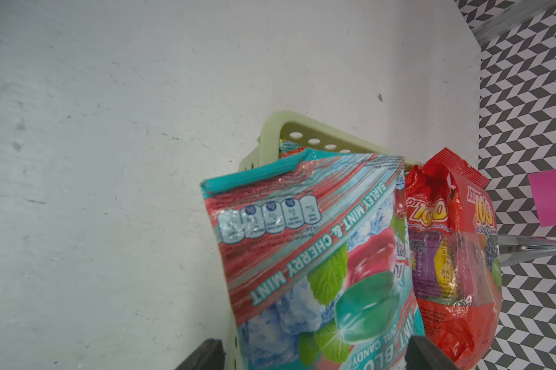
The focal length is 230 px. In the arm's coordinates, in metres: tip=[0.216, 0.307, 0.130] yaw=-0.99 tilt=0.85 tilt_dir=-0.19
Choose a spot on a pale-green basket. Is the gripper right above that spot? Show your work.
Pale-green basket: at (276, 126)
Going straight down, the gripper lands at: (301, 344)
Offset right in the picture ≈ 0.003 m
Offset up in the picture ≈ 0.100 m
Picture right, in the arm's axes = (cos(yaw), sin(yaw)) = (cos(-0.99), sin(-0.99)) = (0.549, -0.836)
Picture up, in the arm's axes = (-sin(yaw), cos(yaw)) = (0.836, 0.549)
Move = offset right × picture right + offset up × picture up = 0.003 × (0.549, -0.836) + 0.100 × (0.836, 0.549) = (0.085, 0.052) m
New position = tip + move = (0.216, 0.307) + (0.085, 0.052) = (0.301, 0.359) m
Distance to move = √(0.085² + 0.052²) = 0.100 m
Lined up (within 0.02 m)? 0.100 ≥ 0.02, so no
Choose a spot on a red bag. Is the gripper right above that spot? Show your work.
Red bag: at (455, 248)
Going straight down, the gripper lands at: (301, 344)
Offset right in the picture ≈ 0.137 m
Offset up in the picture ≈ 0.036 m
Picture right, in the arm's axes = (cos(yaw), sin(yaw)) = (cos(-0.99), sin(-0.99)) = (0.549, -0.836)
Picture up, in the arm's axes = (-sin(yaw), cos(yaw)) = (0.836, 0.549)
Move = offset right × picture right + offset up × picture up = 0.137 × (0.549, -0.836) + 0.036 × (0.836, 0.549) = (0.105, -0.095) m
New position = tip + move = (0.216, 0.307) + (0.105, -0.095) = (0.321, 0.212) m
Distance to move = √(0.105² + (-0.095)²) = 0.142 m
Lined up (within 0.02 m)? 0.142 ≥ 0.02, so no
